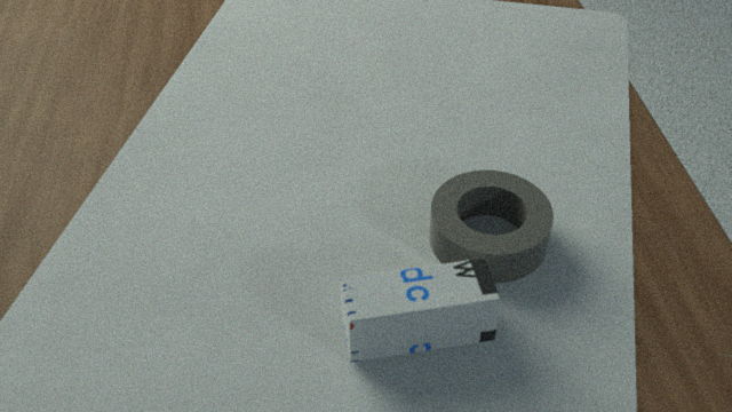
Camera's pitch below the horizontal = 44°
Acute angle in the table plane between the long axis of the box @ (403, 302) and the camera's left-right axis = 10°
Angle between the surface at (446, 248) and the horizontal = 90°
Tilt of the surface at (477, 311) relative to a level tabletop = 90°
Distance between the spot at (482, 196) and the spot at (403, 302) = 88 mm
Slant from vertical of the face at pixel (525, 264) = 0°
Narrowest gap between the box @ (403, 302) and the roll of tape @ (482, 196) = 10 mm
